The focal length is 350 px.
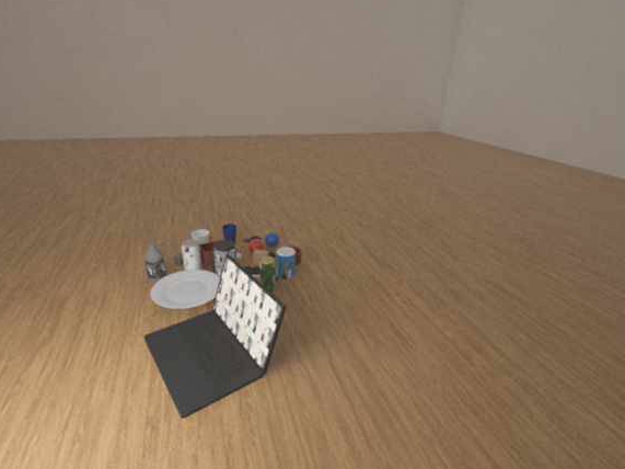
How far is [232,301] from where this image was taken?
1.06 meters

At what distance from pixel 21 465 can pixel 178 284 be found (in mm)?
674

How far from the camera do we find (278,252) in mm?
1333

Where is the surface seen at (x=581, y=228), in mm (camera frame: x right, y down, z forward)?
(1483, -32, 1983)

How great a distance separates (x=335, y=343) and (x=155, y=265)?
72.2 cm

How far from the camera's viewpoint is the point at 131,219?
1.82m

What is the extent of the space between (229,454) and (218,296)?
49.2cm

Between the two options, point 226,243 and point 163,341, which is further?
point 226,243

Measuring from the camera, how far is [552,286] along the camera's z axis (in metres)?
1.41

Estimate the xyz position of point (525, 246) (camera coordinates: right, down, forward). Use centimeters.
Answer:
(104.0, 5.8, 174.4)

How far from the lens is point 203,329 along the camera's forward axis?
106.3cm

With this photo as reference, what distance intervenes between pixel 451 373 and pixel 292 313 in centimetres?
50.6

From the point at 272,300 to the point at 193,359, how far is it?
0.934 feet

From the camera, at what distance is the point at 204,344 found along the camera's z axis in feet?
3.29

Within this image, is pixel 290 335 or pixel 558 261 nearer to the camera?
pixel 290 335

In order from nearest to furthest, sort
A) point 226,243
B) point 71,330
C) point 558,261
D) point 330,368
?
1. point 330,368
2. point 71,330
3. point 226,243
4. point 558,261

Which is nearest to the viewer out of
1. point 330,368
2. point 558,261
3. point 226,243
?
point 330,368

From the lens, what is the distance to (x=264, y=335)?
0.93 m

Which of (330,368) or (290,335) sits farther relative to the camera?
(290,335)

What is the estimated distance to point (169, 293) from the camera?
1.24 metres

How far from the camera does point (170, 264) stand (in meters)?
1.43

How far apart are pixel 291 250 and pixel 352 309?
329mm

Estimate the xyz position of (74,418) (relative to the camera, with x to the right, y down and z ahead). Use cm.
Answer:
(-55.2, 42.6, 78.6)
